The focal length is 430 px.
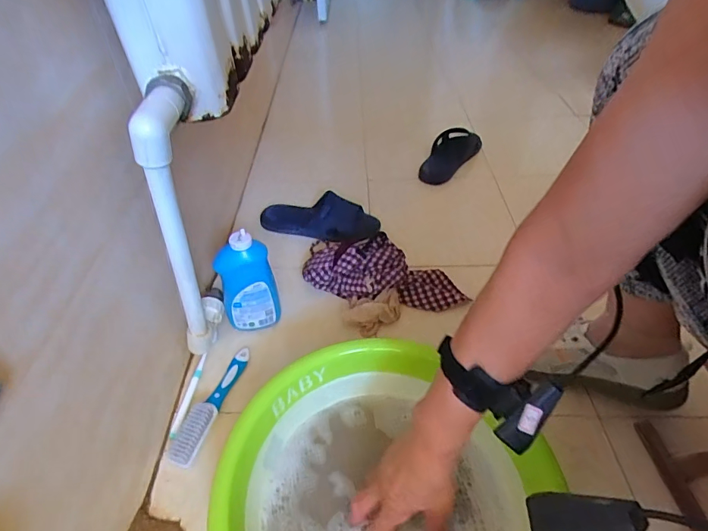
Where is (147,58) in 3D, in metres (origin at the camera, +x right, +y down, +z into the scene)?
(-0.228, -0.228, 0.457)

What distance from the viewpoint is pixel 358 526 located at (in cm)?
46.9

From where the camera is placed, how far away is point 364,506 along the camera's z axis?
458mm

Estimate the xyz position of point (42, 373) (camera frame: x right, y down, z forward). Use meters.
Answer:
(-0.279, 0.096, 0.366)

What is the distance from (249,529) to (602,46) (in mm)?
1948

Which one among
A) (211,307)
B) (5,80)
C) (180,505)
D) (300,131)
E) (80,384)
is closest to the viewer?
(5,80)

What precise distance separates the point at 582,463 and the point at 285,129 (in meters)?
1.185

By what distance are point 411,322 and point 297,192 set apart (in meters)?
0.437

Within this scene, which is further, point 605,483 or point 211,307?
point 211,307

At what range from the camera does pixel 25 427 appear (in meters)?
0.339

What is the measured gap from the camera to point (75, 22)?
40.7 cm

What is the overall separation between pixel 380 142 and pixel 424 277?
1144 mm

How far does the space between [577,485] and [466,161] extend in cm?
71.7

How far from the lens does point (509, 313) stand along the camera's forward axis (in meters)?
0.359

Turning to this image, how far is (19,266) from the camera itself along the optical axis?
32.8 cm

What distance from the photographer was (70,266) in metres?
0.401

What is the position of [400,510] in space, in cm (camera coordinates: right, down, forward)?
(4.5, 24.1, 42.3)

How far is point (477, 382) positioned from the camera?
1.258ft

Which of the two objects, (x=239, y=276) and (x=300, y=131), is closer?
(x=239, y=276)

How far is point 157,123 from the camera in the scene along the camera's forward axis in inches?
15.08

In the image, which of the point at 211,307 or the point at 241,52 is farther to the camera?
the point at 211,307

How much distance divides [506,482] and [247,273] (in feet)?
1.389

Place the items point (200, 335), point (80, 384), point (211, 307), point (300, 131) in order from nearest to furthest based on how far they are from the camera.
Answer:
point (80, 384), point (200, 335), point (211, 307), point (300, 131)
